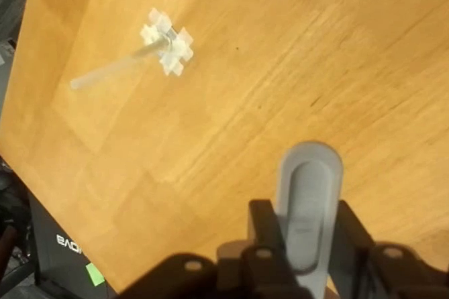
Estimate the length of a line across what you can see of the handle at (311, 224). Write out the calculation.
Real size ≈ 1.8 cm
Endpoints: (277, 220), (334, 228)
Apparent size = √((334 − 277)² + (228 − 220)²) = 58 px
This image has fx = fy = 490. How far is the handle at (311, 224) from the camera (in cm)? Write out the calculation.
Distance = focal length × real size / apparent size = 490 × 1.8 / 58 = 15.2 cm
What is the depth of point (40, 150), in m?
0.634
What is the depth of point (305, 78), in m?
0.326
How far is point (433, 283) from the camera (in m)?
0.113
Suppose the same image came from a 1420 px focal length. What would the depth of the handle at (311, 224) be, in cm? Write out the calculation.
Distance = focal length × real size / apparent size = 1420 × 1.8 / 58 = 44.1 cm
